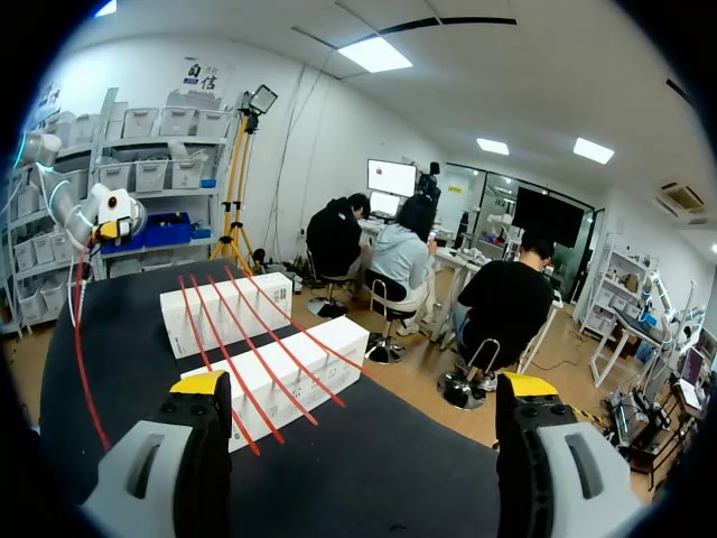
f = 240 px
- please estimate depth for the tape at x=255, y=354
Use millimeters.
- 264mm
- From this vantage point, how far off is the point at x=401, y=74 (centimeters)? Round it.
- 207cm
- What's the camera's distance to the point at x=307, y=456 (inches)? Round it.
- 9in
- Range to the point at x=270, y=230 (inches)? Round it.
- 105in
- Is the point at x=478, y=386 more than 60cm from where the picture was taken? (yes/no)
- yes
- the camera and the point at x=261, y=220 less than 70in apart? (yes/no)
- no
